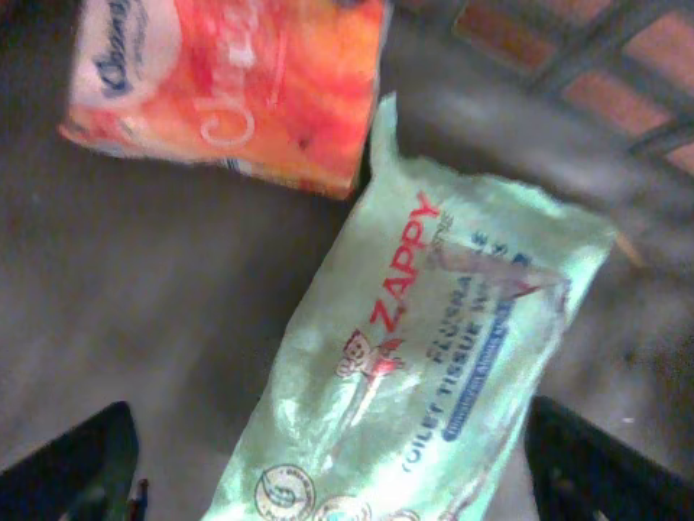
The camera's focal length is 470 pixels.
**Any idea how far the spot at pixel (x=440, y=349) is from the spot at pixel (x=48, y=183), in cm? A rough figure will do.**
roughly 12 cm

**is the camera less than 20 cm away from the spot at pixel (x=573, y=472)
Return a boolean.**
true

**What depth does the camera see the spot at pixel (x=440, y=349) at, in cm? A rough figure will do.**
roughly 11 cm

